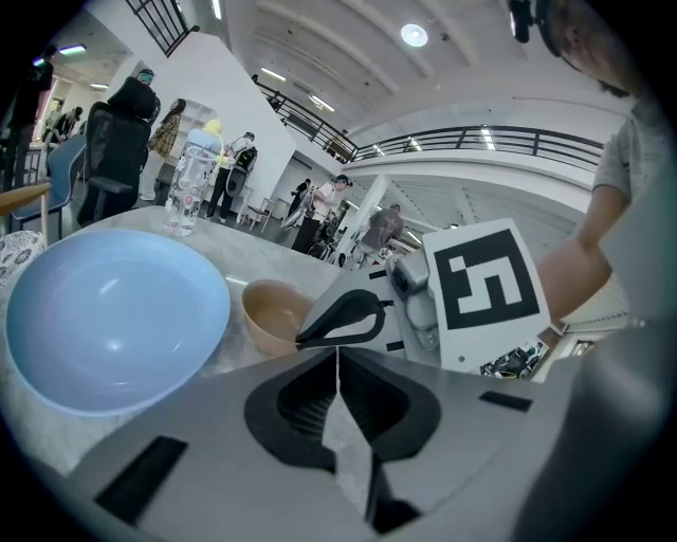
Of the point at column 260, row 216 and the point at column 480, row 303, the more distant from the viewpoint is the point at column 260, row 216.
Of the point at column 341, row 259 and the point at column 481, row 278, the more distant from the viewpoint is the point at column 341, row 259.
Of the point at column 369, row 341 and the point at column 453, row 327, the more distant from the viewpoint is the point at column 369, row 341.
